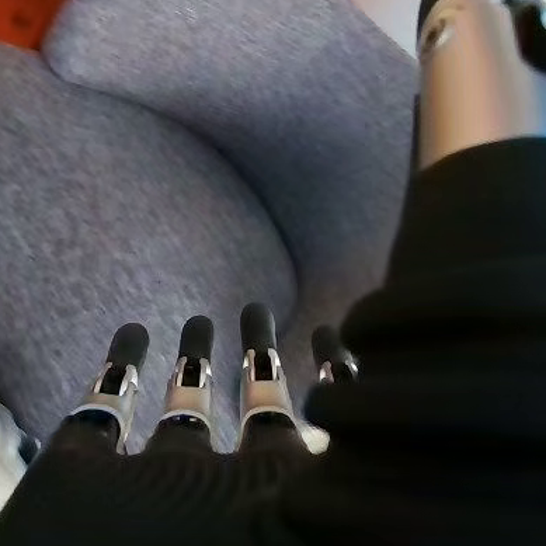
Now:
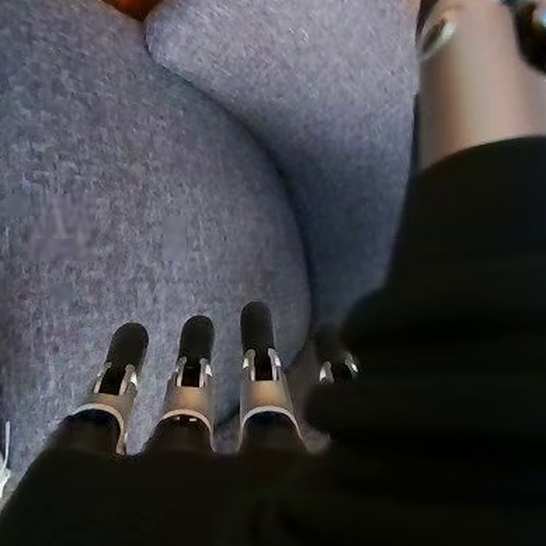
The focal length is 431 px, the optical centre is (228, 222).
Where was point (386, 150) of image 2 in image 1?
[306, 97]
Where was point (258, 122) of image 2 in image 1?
[183, 110]
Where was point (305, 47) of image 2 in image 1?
[196, 24]
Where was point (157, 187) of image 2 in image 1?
[106, 188]
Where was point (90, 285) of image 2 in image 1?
[71, 289]
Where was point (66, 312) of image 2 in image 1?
[56, 318]
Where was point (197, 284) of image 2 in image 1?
[174, 264]
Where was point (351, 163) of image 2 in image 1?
[280, 119]
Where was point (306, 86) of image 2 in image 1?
[212, 60]
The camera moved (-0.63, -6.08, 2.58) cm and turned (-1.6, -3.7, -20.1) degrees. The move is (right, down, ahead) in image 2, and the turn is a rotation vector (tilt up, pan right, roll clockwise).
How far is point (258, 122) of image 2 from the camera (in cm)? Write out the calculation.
In image 1: (183, 110)
Lens distortion: small
Without the rotation = (183, 110) rotated by (1.6, 3.7, 20.1) degrees = (254, 94)
Shift in y = 94 - 122 = -28 px
Pixels from centre = 94 - 222 = -128 px
Depth = (focal length · move down - pixels from centre · move ahead) / shift = (431 · (-6.08) - (-128) · 2.58) / (-28) = (-2620.48 - (-330.24)) / (-28) = -2290.24 / (-28) = 81.8 cm
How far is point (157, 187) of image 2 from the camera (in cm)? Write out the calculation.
In image 1: (106, 188)
Lens distortion: small
Without the rotation = (106, 188) rotated by (1.6, 3.7, 20.1) degrees = (155, 142)
Shift in y = 142 - 187 = -45 px
Pixels from centre = 142 - 222 = -80 px
Depth = (focal length · move down - pixels from centre · move ahead) / shift = (431 · (-6.08) - (-80) · 2.58) / (-45) = (-2620.48 - (-206.4)) / (-45) = -2414.08 / (-45) = 53.6 cm
